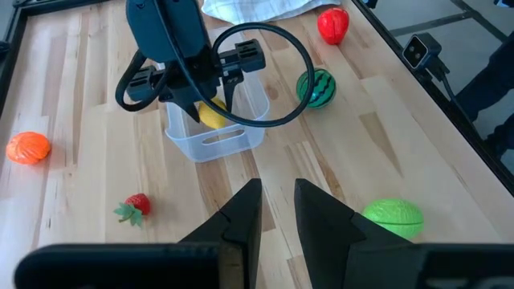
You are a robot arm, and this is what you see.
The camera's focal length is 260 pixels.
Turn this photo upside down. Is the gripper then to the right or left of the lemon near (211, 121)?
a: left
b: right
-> a
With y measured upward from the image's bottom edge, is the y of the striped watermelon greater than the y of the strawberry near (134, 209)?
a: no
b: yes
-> b
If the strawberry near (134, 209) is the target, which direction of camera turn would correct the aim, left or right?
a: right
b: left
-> b
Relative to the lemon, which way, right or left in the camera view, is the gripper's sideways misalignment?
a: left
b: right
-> b
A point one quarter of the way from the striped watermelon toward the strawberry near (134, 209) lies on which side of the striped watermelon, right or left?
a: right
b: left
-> b
